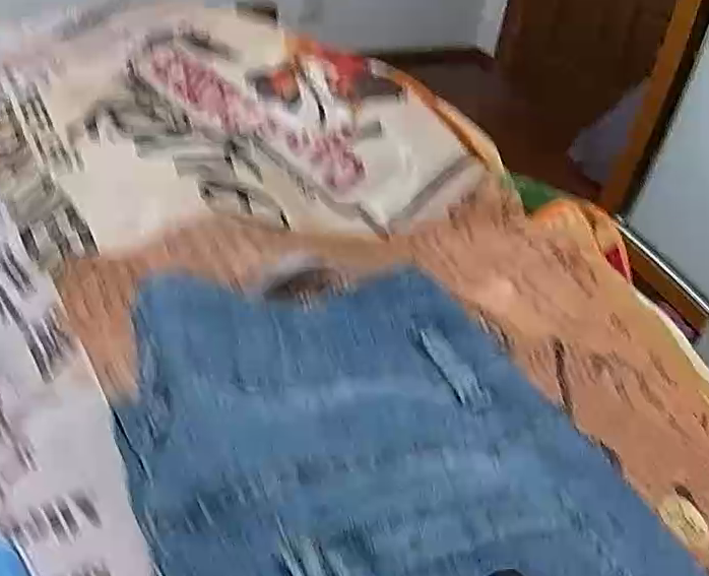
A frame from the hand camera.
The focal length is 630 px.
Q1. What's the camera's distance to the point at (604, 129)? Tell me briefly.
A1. Depth: 174.6 cm.

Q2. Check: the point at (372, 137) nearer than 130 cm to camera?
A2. Yes

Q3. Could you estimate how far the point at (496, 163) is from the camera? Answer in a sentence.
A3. The point at (496, 163) sits about 57.7 cm away.

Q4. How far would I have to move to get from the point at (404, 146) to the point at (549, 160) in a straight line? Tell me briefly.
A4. Straight line: 149.0 cm.

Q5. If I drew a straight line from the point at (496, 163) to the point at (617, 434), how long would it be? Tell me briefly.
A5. roughly 28.7 cm

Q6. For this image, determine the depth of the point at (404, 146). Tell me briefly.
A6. 54.0 cm from the camera.

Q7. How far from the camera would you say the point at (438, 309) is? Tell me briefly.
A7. Close to 30.5 cm.

